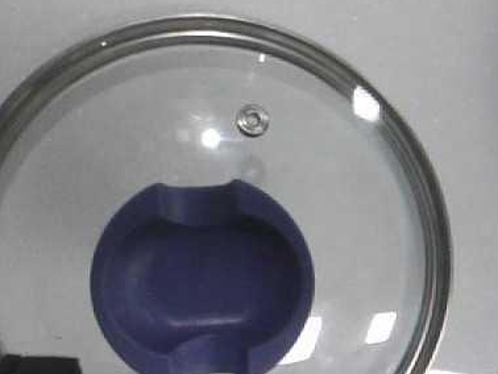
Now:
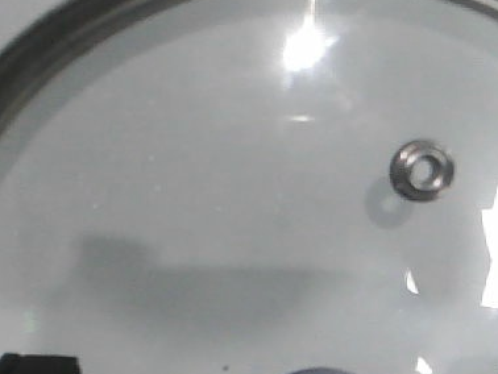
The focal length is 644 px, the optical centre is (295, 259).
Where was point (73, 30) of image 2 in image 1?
[70, 73]
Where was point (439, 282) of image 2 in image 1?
hidden
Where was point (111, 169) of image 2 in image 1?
[86, 153]
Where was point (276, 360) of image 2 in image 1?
hidden
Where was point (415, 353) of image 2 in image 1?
hidden
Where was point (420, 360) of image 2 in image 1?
hidden
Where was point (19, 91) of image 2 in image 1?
[37, 107]
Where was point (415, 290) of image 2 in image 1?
hidden
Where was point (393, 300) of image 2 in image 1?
hidden
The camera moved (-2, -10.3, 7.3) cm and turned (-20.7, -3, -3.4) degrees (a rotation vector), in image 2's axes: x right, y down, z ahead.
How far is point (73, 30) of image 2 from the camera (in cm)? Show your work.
Same point in image 1: (70, 73)
Lens distortion: small
Without the rotation = (70, 73) rotated by (20.7, 3, 3.4) degrees = (88, -232)
Disparity in y = -232 - 30 = -262 px
Pixels from centre = -232 - 259 = -491 px
Depth = (focal length * move down - pixels from centre * move ahead) / disparity = (644 * (-10.3) - (-491) * 7.3) / (-262) = (-6633.2 - (-3584.3)) / (-262) = -3048.9 / (-262) = 11.6 cm
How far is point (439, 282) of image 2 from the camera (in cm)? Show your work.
Same point in image 1: hidden, so can't triangulate
Depth by eye: about 14.6 cm
